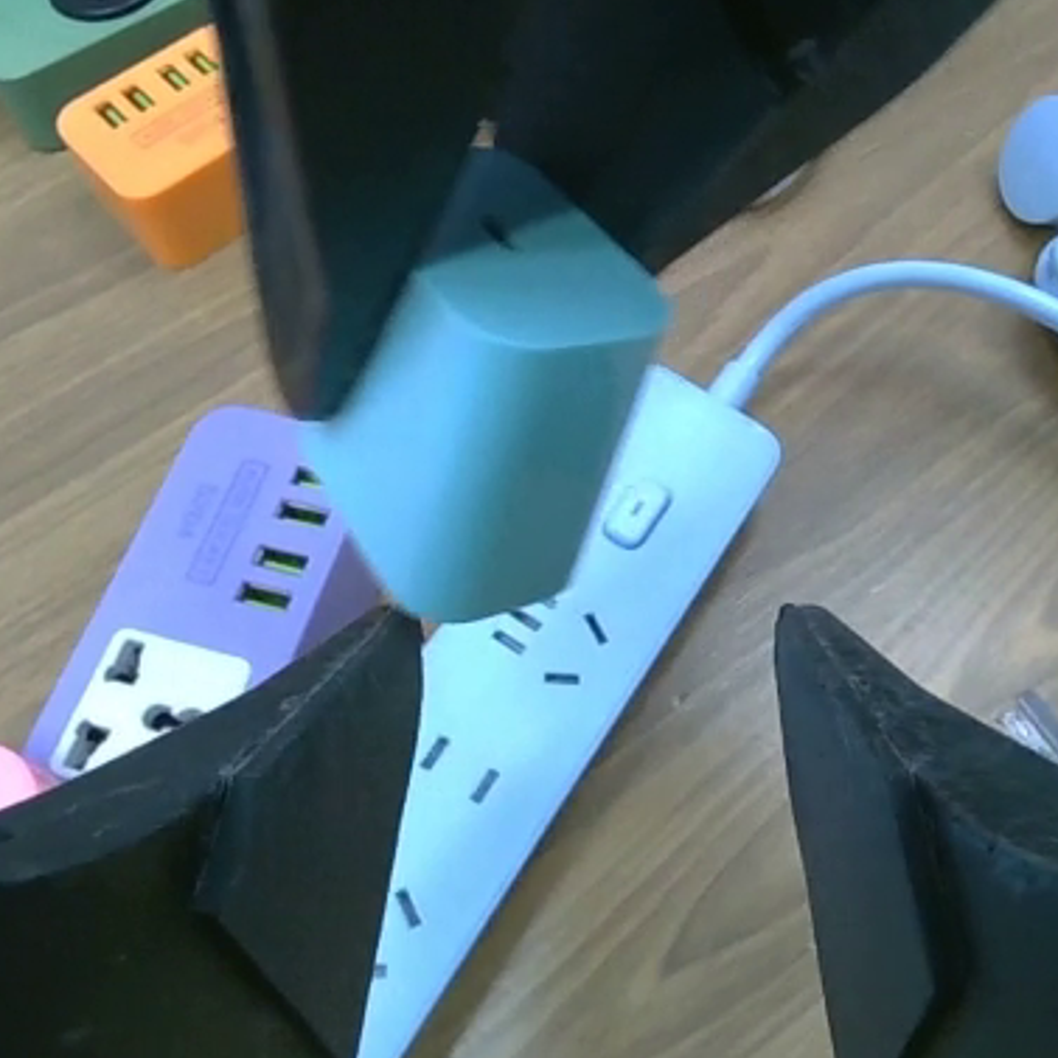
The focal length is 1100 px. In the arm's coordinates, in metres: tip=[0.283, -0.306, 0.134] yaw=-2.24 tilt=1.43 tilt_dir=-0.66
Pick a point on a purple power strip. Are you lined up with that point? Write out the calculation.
Purple power strip: at (237, 573)
Spot straight below the gripper: (625, 844)
Offset right in the image ≈ -0.087 m
Offset up in the image ≈ 0.052 m
Image right, in the arm's axes = (cos(yaw), sin(yaw)) = (cos(-2.24), sin(-2.24)) = (-0.620, -0.784)
Image up, in the arm's axes = (-sin(yaw), cos(yaw)) = (0.784, -0.620)
Move = offset right × image right + offset up × image up = -0.087 × (-0.620, -0.784) + 0.052 × (0.784, -0.620) = (0.095, 0.036) m
Target = tip + move = (0.283, -0.306) + (0.095, 0.036) = (0.378, -0.270) m
Distance to move = √(0.095² + 0.036²) = 0.102 m
Lined up (within 0.02 m)? 0.102 ≥ 0.02, so no
